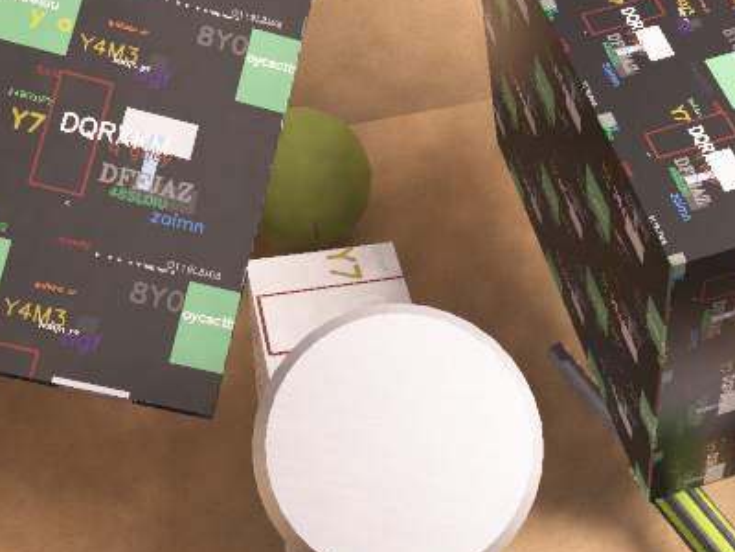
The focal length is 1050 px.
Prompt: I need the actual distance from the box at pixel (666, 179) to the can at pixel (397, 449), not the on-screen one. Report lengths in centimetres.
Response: 11.0 centimeters

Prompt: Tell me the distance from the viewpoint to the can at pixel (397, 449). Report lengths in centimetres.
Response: 29.9 centimeters

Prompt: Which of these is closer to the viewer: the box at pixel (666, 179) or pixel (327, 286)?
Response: The box at pixel (666, 179)

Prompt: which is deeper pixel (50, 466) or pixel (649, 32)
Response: Pixel (50, 466)

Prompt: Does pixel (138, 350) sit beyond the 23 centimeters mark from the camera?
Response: Yes

